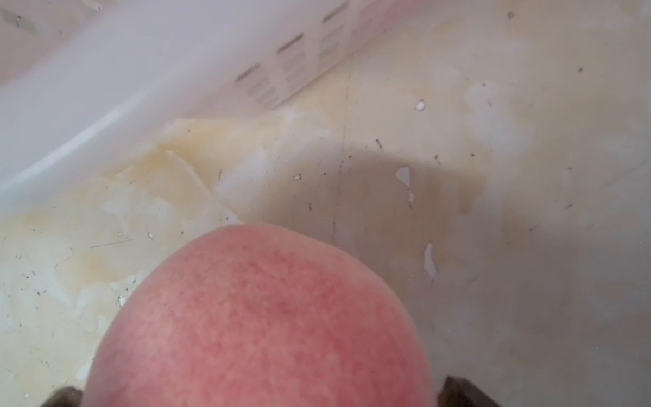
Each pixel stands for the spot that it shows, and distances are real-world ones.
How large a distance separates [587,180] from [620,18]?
0.05 meters

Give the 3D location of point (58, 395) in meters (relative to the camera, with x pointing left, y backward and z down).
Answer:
(0.065, -0.079, 0.044)

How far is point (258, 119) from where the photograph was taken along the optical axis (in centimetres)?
14.3

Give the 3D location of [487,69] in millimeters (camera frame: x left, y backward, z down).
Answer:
(-54, -137, -44)

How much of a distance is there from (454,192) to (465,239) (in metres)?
0.01

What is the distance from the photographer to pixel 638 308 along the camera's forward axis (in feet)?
0.42

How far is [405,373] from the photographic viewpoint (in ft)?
0.24

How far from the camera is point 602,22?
0.445 ft

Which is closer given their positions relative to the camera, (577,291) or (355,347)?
(355,347)

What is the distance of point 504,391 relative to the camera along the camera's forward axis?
0.13m

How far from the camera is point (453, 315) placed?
0.430ft

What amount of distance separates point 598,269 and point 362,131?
0.08m

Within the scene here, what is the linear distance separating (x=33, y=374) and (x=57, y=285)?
37 millimetres

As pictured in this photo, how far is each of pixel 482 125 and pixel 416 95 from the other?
0.079 ft

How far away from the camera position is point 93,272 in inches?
5.64

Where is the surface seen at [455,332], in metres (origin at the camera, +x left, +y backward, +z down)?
(-0.041, -0.130, 0.040)

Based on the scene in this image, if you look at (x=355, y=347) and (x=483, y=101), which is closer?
(x=355, y=347)

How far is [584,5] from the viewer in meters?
0.14

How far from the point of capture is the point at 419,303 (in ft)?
0.43

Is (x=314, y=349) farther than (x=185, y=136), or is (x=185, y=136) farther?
(x=185, y=136)

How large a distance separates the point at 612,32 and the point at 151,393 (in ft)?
0.54
